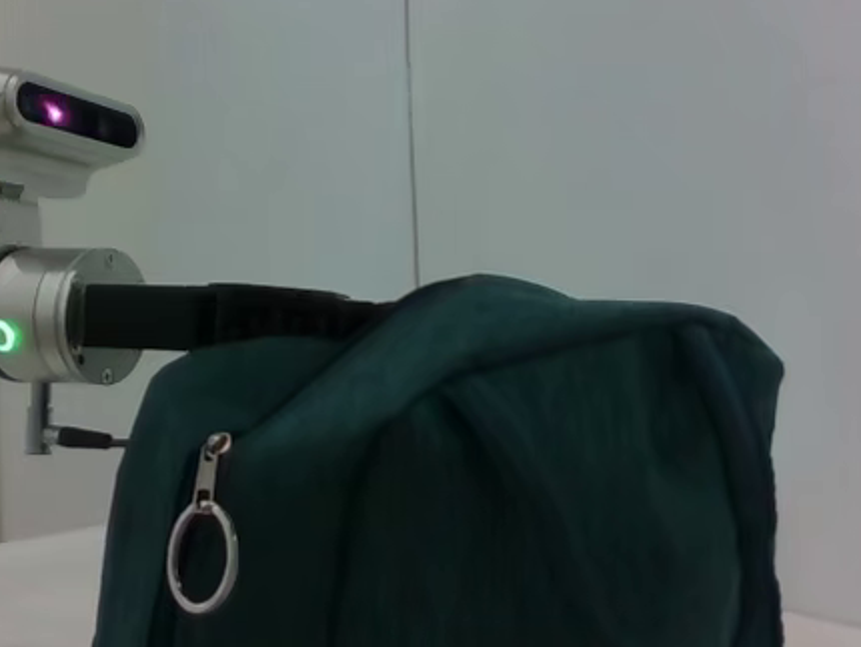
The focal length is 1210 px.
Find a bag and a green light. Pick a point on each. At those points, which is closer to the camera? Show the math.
Bag: pixel (499, 497), depth ~ 35.9 cm
Green light: pixel (5, 337), depth ~ 48.1 cm
Comparison: 35.9 < 48.1
Answer: bag
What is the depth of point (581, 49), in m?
0.761
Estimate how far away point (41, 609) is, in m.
0.743
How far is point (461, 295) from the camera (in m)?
0.397
